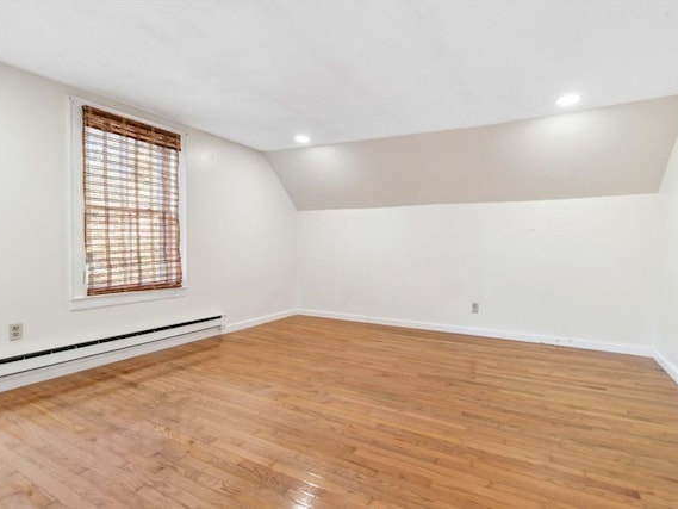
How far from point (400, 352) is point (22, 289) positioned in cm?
327

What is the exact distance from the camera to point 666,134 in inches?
120

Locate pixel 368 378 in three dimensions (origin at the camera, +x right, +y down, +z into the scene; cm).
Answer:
(25, 103, 294)

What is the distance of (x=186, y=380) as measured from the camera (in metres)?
2.85

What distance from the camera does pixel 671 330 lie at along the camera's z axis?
120 inches

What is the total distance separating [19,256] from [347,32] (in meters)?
2.82

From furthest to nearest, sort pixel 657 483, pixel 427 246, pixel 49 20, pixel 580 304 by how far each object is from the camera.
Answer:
1. pixel 427 246
2. pixel 580 304
3. pixel 49 20
4. pixel 657 483

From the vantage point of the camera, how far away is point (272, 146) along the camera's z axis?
14.9 feet

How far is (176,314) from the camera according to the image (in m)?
3.79

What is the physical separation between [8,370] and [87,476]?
1.52m

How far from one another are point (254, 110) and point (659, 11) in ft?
9.35

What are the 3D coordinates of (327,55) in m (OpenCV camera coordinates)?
(-0.08, -1.29, 2.28)

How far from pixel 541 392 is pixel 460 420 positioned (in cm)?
89

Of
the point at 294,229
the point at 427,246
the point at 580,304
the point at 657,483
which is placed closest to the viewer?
the point at 657,483

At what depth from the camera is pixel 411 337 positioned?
426 cm

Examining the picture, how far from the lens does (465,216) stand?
14.5ft

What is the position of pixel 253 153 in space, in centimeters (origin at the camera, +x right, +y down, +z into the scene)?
(-115, -136, 475)

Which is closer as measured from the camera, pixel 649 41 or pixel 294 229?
pixel 649 41

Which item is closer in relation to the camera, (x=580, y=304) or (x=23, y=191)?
(x=23, y=191)

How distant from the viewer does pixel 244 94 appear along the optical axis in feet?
9.64

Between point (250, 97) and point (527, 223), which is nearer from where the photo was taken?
point (250, 97)

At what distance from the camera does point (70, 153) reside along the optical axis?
2920 mm

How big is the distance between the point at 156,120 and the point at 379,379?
10.7 ft
